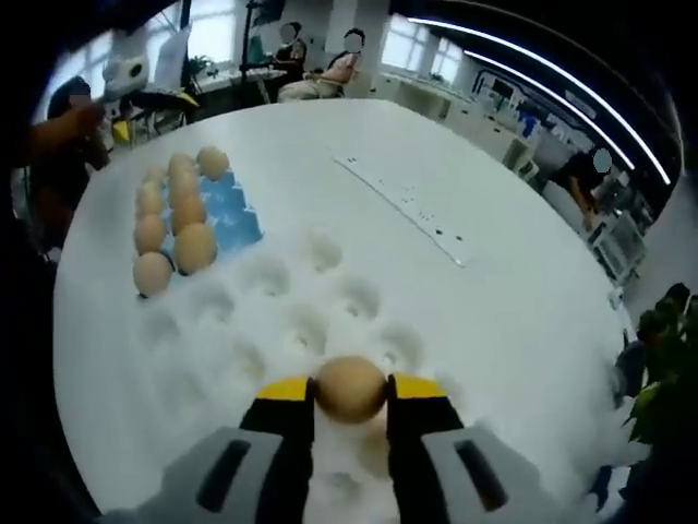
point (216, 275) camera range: 0.163 meters.
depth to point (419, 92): 2.342 meters.
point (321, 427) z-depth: 0.116 meters.
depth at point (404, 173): 0.377 meters.
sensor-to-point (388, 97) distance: 2.382 meters.
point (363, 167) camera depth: 0.362 meters.
